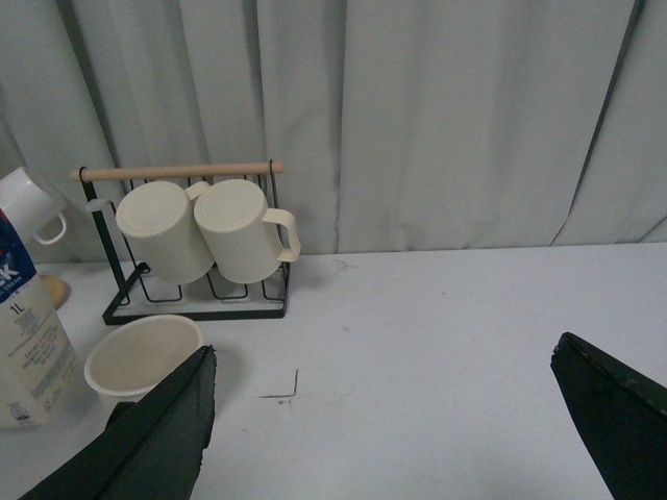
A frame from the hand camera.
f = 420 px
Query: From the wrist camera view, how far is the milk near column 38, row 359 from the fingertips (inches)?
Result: Approx. 12.6 inches.
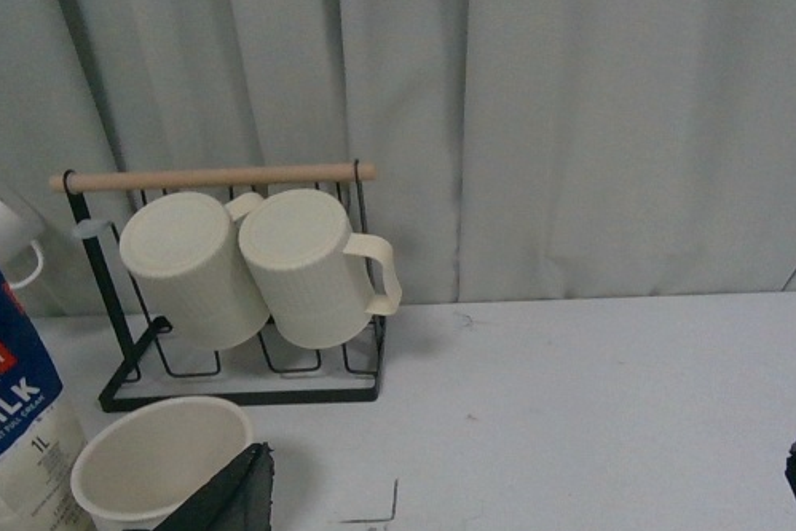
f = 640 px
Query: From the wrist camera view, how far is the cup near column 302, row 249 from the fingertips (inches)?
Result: Approx. 13.5 inches.
